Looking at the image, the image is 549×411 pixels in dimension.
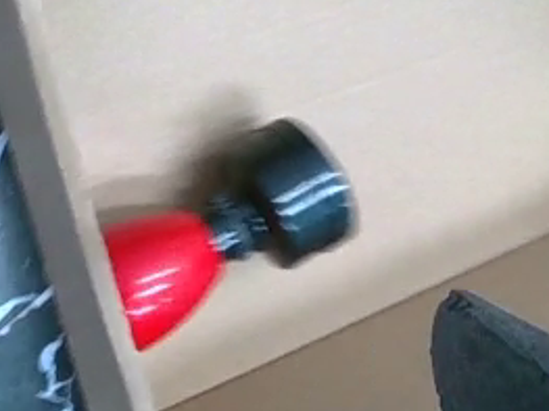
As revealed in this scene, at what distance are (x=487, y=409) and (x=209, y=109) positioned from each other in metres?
0.161

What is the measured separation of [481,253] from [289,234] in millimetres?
113

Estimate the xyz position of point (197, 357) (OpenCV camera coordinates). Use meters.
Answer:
(-0.025, 0.049, 0.290)

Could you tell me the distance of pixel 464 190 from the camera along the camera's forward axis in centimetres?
33.1

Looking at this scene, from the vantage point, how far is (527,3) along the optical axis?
324 millimetres

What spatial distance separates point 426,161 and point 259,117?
7.0 centimetres

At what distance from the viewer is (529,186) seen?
347mm

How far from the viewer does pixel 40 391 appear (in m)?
0.268

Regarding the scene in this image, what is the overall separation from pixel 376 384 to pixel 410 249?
0.056 meters

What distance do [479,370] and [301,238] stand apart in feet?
0.426

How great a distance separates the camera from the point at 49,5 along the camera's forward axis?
23.8 cm

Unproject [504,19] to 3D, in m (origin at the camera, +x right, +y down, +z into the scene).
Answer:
(0.078, -0.064, 0.321)

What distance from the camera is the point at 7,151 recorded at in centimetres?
24.3

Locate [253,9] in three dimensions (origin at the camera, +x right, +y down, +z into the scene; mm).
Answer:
(-7, -58, 269)

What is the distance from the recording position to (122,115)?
0.256 m

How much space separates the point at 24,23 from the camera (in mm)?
192

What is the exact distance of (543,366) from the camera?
0.111 m
